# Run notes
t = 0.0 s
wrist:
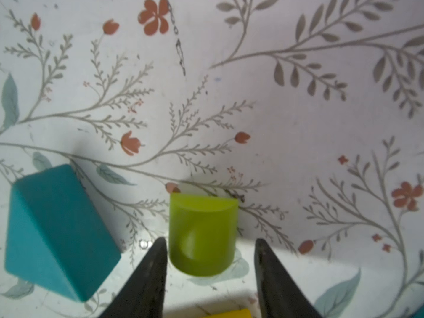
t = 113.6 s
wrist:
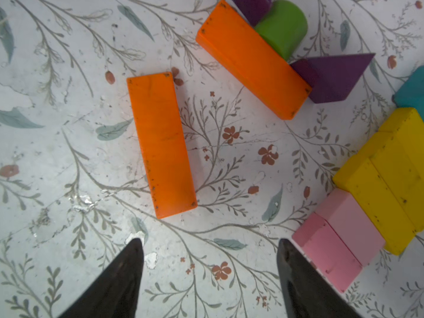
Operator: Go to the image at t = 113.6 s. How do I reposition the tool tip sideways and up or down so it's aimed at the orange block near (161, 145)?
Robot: left 3.4 centimetres, up 2.5 centimetres
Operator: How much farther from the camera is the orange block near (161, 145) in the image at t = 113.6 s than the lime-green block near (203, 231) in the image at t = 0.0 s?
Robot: 4.8 centimetres
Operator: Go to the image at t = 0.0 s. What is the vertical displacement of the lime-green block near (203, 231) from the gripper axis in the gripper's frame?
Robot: up 1.8 centimetres
